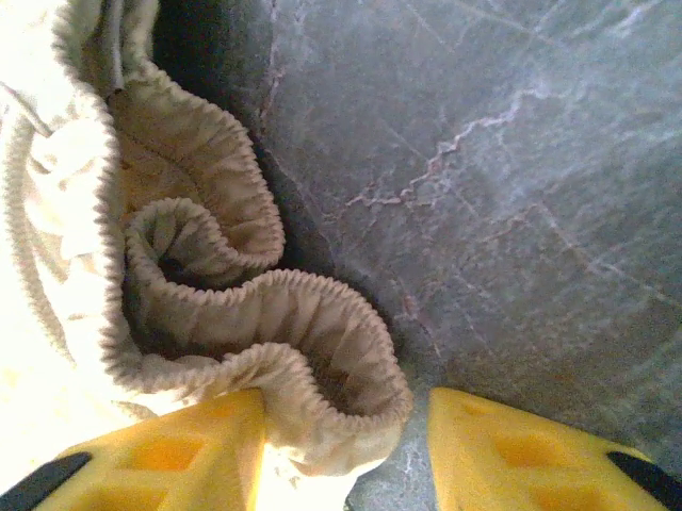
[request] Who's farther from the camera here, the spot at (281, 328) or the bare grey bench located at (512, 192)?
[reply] the spot at (281, 328)
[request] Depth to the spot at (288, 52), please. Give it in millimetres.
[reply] 90 mm
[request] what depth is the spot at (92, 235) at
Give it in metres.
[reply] 0.078 m
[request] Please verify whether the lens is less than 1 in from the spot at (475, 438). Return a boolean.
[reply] false
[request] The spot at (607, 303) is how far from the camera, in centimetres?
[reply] 5.7 cm
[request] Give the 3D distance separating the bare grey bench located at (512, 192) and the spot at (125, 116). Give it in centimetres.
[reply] 9.3 cm
